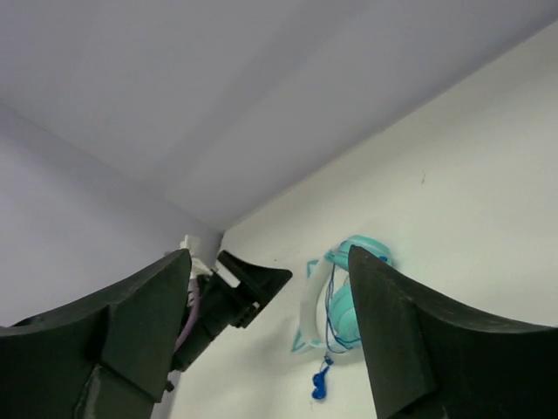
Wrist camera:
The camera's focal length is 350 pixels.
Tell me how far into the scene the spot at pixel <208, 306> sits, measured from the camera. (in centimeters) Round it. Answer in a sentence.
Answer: The camera is separated from the spot at pixel <208, 306> by 46 cm.
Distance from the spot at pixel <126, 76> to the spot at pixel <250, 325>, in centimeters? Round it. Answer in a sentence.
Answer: The 3D distance between the spot at pixel <250, 325> and the spot at pixel <126, 76> comes to 58 cm.
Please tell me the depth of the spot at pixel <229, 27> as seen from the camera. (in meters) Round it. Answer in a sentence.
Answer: The spot at pixel <229, 27> is at a depth of 0.62 m.
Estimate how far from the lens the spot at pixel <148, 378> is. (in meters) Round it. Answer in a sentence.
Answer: The distance between the lens and the spot at pixel <148, 378> is 0.10 m.
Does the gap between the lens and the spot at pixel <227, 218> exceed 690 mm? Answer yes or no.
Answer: Yes
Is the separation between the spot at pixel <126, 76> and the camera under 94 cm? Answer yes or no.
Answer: Yes
